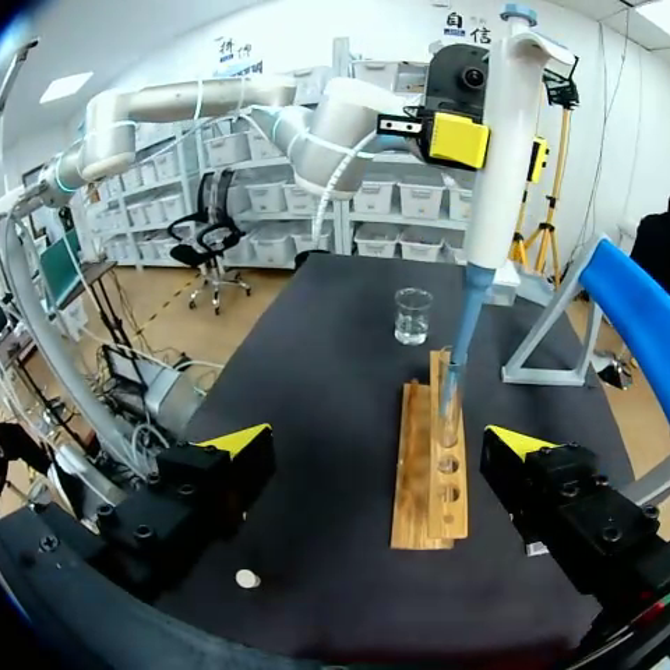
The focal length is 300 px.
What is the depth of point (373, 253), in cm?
208.2
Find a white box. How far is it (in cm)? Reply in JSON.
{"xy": [376, 237], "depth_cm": 208.3}
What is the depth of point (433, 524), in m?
0.211
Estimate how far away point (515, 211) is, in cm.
12.9
